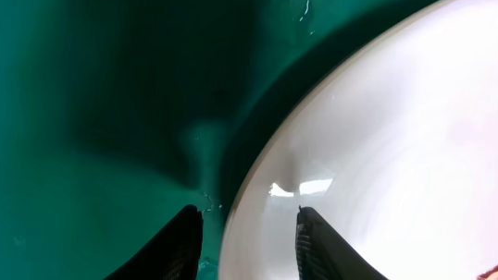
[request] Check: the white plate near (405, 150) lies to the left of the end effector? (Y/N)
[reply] N.
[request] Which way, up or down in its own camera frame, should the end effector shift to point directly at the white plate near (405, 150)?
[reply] up
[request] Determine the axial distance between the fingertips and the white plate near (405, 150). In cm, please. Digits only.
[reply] 1.9
